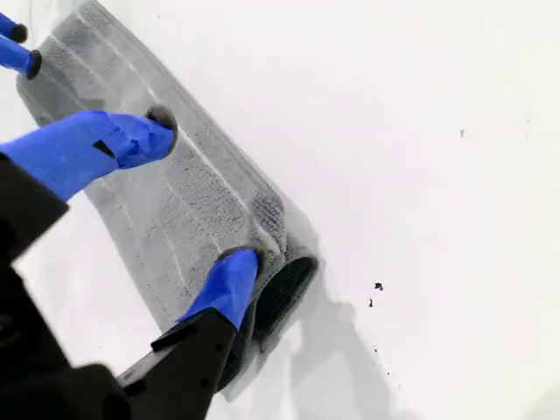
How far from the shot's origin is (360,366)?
0.595 ft

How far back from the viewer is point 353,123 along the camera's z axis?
0.195 meters

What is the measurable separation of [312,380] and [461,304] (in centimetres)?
8.0

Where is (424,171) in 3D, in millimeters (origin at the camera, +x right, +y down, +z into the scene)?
(63, -17, 176)

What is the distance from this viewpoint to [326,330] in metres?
0.192

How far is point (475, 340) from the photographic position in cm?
15.8

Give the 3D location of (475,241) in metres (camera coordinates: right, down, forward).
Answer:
(0.079, 0.013, 0.162)

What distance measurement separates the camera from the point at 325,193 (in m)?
0.201

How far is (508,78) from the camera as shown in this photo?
162mm

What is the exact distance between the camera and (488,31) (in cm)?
16.8

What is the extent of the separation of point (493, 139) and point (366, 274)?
0.079 meters

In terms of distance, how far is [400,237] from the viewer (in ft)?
0.586

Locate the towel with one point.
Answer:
[165, 201]

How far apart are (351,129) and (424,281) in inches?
3.13
